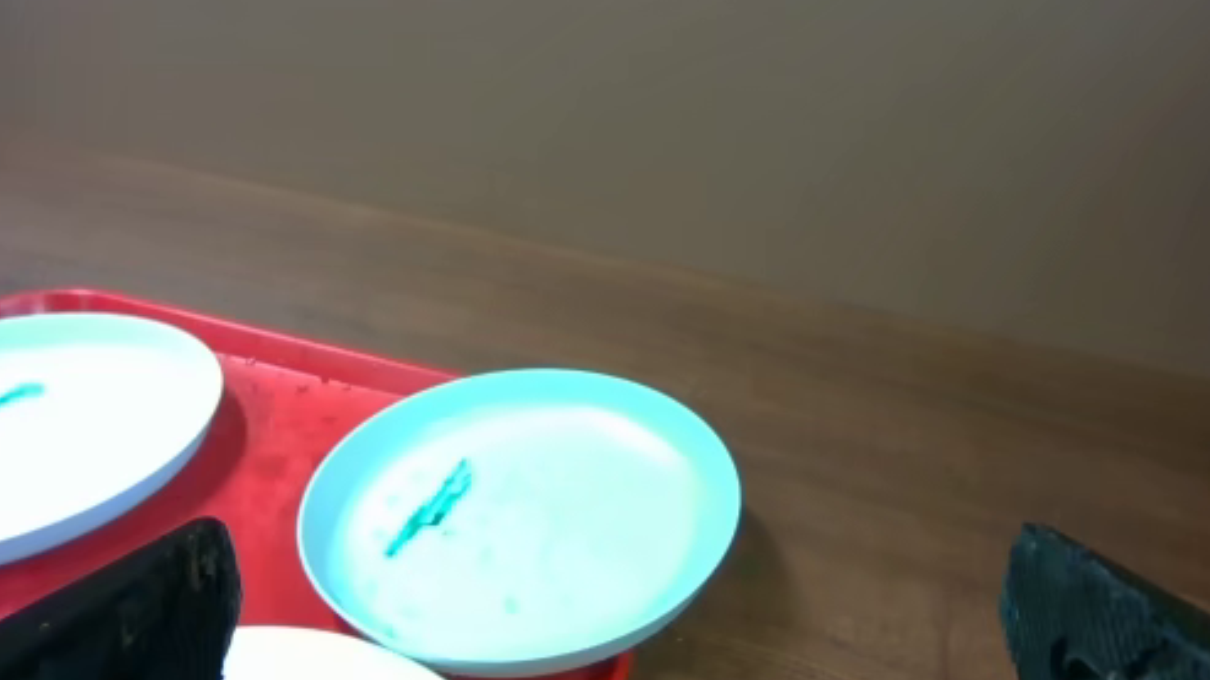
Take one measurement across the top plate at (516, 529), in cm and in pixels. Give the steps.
Real span ≈ 17.6 cm
Edge pixels: (300, 524), (735, 524)
Span in pixels = 735 − 300 = 435 px
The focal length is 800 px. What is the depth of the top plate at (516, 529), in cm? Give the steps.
Distance = focal length × real span ÷ span in pixels = 800 × 17.6 ÷ 435 = 32.4 cm
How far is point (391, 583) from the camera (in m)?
0.311
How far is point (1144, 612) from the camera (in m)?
0.071
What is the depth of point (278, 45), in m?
0.657
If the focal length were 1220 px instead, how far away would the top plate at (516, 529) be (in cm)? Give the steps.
Distance = focal length × real span ÷ span in pixels = 1220 × 17.6 ÷ 435 = 49.4 cm
